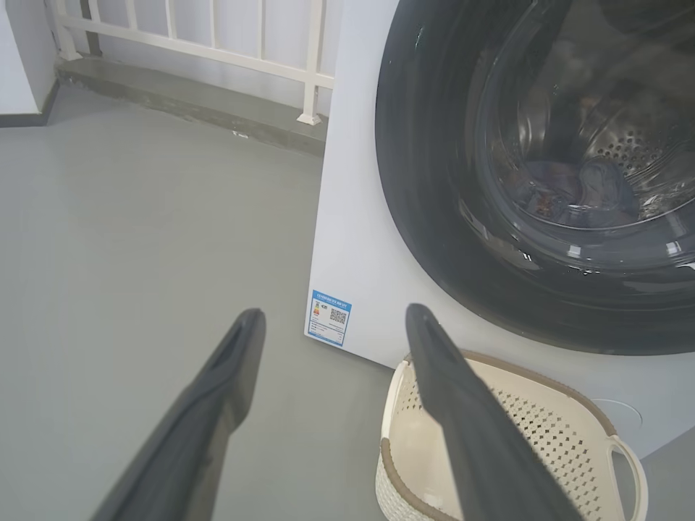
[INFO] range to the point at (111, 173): 93.3cm
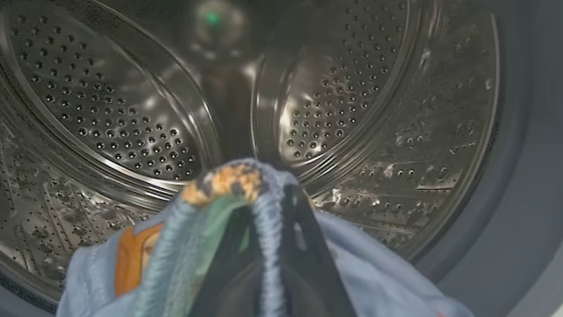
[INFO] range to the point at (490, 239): 20.2cm
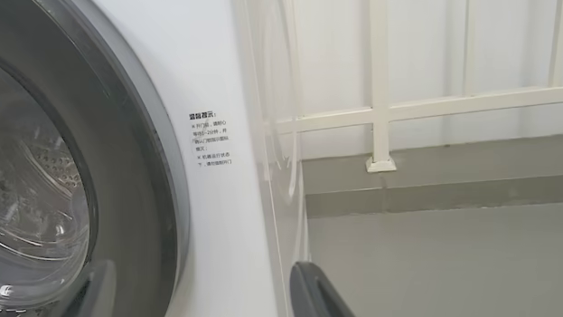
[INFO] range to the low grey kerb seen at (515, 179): 107.1cm
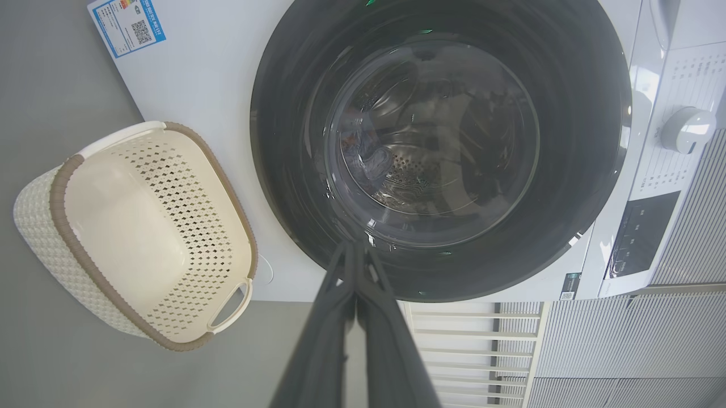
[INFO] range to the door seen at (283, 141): 36.9cm
